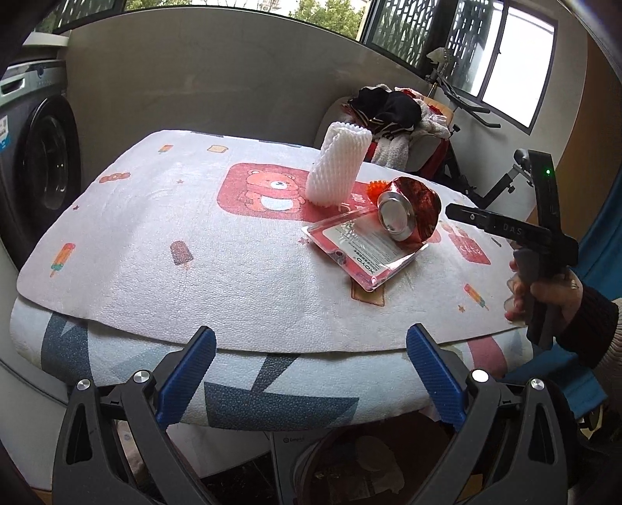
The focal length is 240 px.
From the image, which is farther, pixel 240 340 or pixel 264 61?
pixel 264 61

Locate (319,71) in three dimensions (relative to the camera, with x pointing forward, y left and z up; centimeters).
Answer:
(98.8, -5.6, 99.3)

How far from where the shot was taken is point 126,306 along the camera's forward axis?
0.535 feet

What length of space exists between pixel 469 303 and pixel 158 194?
465 millimetres

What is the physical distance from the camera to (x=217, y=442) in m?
0.438

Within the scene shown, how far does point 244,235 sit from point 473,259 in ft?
1.285

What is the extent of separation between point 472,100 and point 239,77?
5.526ft

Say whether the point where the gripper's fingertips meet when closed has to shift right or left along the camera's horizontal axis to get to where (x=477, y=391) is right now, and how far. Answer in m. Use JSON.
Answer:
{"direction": "right", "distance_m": 0.056}

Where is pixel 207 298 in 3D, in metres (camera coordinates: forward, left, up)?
(0.197, 0.090, -0.036)

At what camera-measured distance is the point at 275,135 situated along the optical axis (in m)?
1.174

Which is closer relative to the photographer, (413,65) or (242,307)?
(242,307)

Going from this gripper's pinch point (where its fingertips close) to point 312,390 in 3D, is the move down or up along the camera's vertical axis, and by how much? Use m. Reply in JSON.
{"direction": "down", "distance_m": 0.068}

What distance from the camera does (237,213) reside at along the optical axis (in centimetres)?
29.5

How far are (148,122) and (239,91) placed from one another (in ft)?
1.462

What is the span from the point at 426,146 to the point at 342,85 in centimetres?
59.8

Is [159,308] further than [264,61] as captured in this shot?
No

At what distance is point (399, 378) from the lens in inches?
7.26

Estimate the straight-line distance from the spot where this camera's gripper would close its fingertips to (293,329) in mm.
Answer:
73

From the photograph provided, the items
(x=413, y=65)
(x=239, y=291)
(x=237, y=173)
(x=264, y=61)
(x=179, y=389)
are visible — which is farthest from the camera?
(x=413, y=65)

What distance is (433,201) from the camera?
1.031 feet

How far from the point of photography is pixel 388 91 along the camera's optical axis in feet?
3.422

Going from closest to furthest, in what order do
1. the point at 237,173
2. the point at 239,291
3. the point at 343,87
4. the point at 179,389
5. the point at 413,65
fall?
the point at 179,389, the point at 239,291, the point at 237,173, the point at 343,87, the point at 413,65

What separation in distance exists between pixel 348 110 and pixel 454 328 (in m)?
1.229

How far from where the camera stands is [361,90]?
105.6 cm

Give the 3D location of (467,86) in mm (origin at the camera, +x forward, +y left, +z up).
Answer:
(1253, -1307, 1419)

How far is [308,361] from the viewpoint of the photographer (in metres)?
0.181

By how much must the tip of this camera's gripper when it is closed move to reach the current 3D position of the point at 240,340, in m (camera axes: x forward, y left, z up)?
(0.047, 0.055, -0.031)
